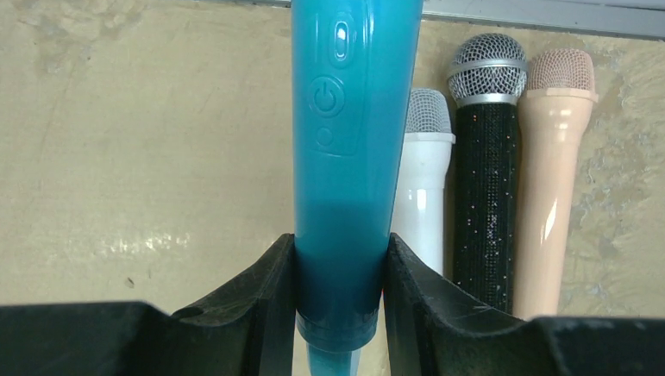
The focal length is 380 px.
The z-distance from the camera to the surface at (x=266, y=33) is 26 cm.
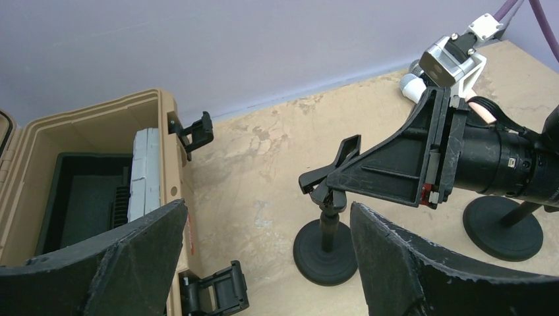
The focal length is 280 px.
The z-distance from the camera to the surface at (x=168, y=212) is 12 cm.
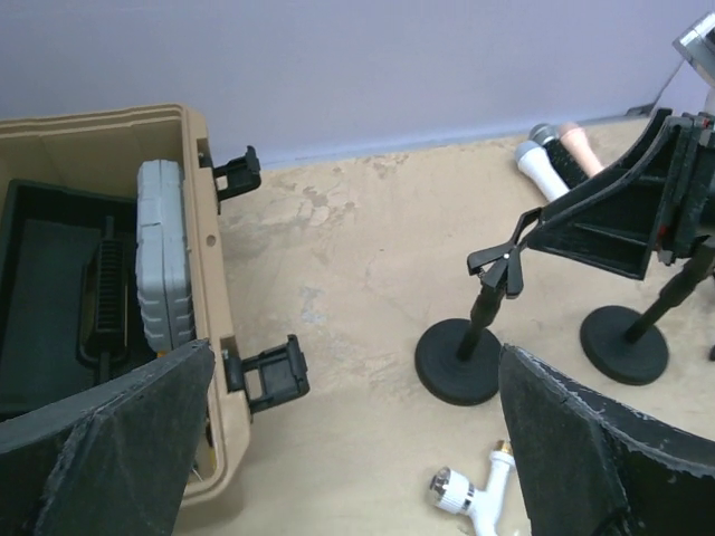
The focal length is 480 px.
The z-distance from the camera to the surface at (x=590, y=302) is 64 cm.
